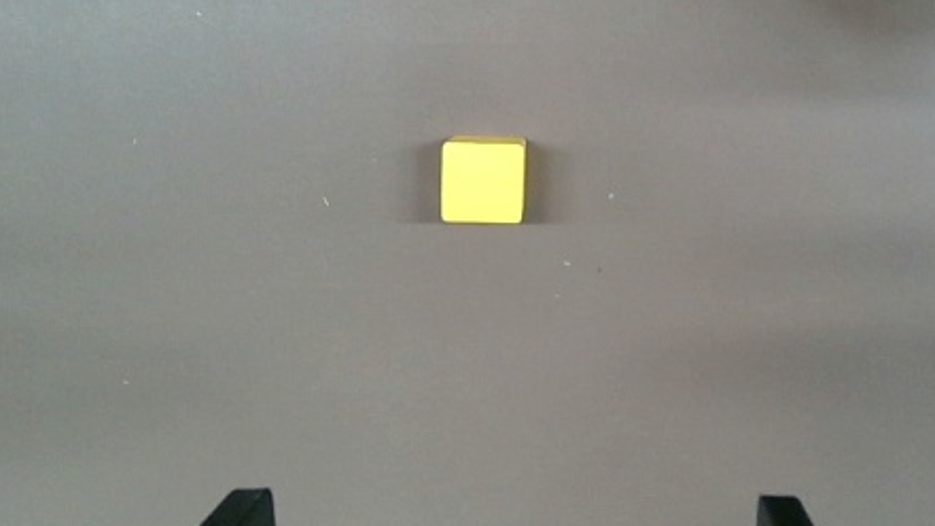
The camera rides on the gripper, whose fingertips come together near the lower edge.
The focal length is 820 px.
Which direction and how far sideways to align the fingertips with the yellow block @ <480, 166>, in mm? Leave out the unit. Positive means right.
-46

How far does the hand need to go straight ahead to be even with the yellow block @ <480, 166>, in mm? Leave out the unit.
349

